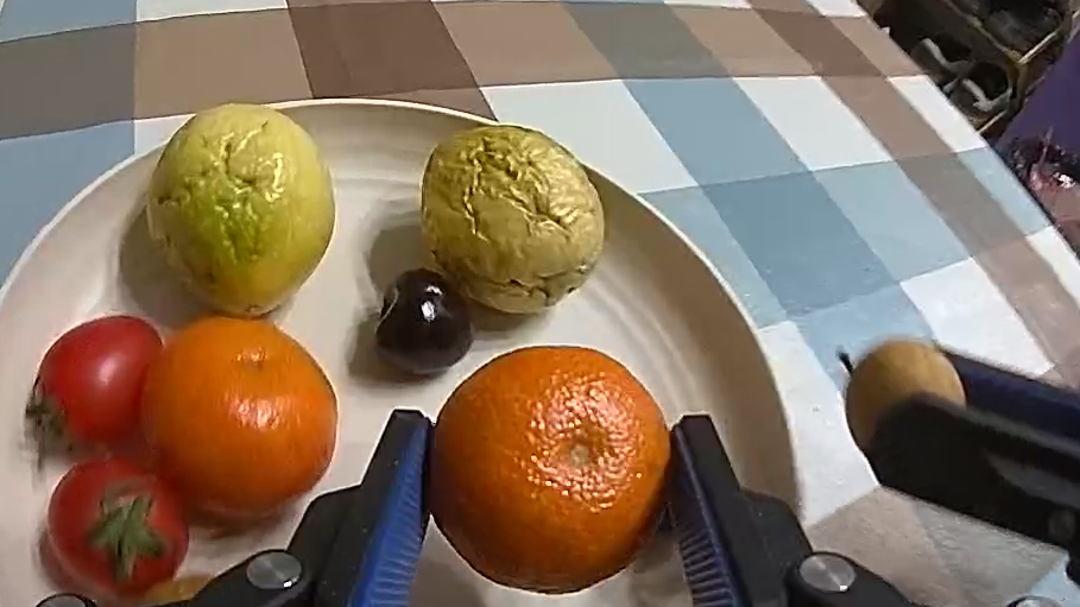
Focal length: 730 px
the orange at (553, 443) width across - 1.4 inches
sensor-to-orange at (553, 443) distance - 4.1 inches
